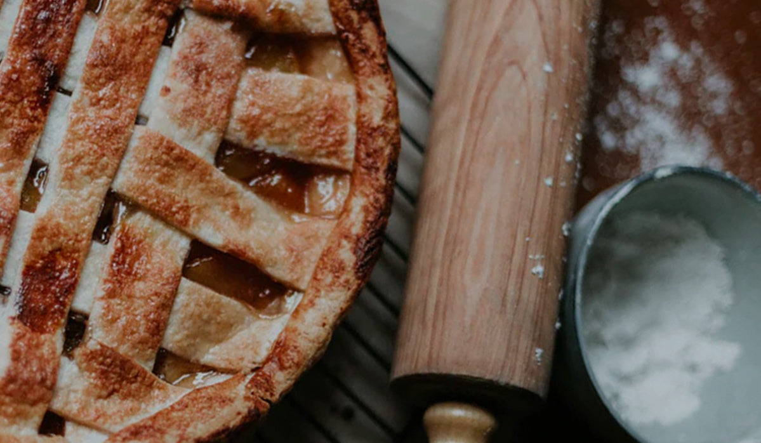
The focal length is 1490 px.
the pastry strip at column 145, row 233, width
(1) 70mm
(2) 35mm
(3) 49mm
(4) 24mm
(4)
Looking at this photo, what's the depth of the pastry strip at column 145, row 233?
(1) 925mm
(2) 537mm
(2)
